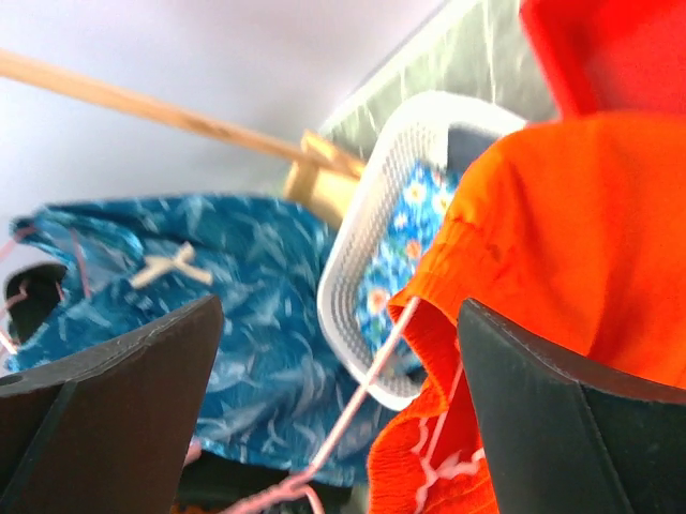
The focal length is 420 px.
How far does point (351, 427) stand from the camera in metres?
0.53

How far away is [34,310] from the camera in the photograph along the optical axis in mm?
584

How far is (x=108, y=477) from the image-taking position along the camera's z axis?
0.08 meters

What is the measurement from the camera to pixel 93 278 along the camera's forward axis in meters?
0.52

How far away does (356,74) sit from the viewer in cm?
70.8

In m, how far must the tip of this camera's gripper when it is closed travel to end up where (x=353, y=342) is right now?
0.46

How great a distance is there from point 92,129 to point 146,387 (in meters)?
0.74

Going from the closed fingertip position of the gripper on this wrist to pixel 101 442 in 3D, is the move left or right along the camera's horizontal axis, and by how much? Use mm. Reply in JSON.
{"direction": "left", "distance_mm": 43}

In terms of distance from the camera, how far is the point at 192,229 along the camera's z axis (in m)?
0.69

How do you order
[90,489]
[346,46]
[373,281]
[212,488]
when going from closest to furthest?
[90,489], [212,488], [373,281], [346,46]

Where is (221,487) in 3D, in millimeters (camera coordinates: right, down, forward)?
(-146, 262, 469)

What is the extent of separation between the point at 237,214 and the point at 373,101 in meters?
0.30

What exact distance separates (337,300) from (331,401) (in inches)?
5.73

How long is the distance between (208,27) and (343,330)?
0.46m

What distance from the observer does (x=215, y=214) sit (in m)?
0.70

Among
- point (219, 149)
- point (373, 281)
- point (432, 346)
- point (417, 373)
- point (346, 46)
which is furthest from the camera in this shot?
point (219, 149)

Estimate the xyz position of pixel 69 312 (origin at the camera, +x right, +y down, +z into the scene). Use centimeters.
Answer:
(-30.7, 6.2, 45.4)

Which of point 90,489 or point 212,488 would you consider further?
point 212,488

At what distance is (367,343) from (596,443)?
0.50 metres

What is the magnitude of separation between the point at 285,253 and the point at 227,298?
151 mm

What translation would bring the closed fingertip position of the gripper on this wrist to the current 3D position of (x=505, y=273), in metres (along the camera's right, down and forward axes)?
(0.089, -0.008, 0.080)

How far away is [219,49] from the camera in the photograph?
605 millimetres

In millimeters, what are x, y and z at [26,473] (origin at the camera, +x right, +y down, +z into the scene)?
(-50, 34, 65)

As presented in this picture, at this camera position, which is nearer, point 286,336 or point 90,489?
point 90,489

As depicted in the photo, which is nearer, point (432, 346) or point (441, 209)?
point (432, 346)

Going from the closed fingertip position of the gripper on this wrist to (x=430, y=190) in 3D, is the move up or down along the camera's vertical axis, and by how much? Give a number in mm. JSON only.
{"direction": "up", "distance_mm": 102}

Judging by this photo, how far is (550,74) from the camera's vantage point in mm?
407
